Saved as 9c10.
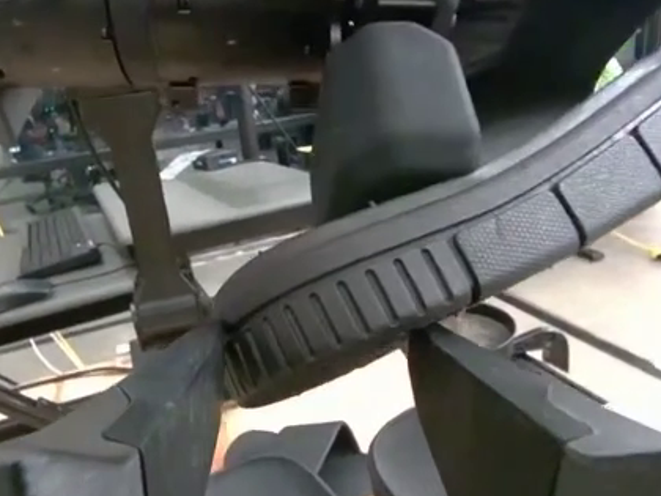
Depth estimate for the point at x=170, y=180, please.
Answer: 51 inches from the camera.
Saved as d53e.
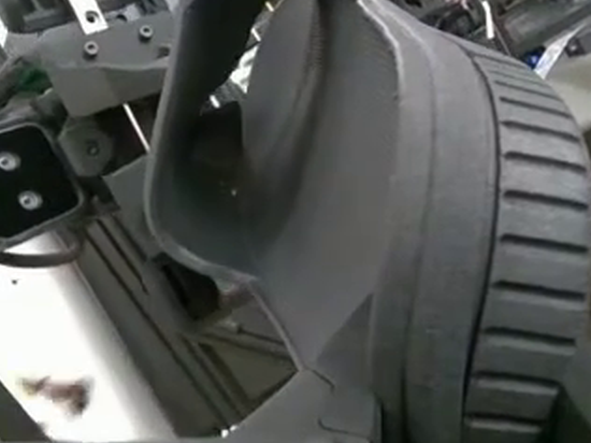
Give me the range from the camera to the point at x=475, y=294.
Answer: Maybe 3 inches.
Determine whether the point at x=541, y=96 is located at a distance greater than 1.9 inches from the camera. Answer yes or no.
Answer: yes
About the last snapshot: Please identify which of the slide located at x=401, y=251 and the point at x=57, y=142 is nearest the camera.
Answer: The slide located at x=401, y=251, by the look of it.
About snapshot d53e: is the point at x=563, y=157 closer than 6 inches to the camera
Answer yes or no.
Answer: yes
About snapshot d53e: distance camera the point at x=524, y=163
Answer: That's 3 inches.
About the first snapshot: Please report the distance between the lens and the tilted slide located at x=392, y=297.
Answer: About 4 inches from the camera.
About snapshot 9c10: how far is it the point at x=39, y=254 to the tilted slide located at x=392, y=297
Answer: ~41 inches
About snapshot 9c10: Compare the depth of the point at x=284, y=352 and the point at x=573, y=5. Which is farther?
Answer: The point at x=573, y=5 is further away.
